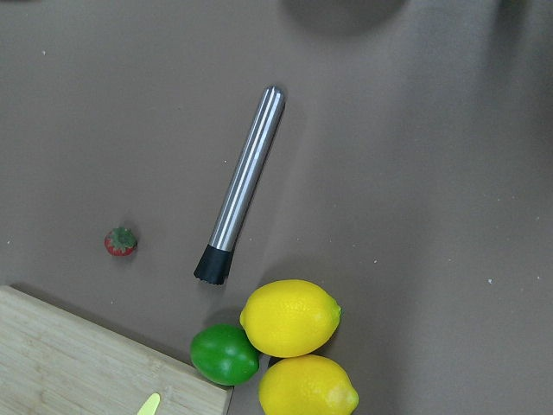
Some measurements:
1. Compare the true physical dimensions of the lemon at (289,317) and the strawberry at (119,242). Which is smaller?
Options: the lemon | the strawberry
the strawberry
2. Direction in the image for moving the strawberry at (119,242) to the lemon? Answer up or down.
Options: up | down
down
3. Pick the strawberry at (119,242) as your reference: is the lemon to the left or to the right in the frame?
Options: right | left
right
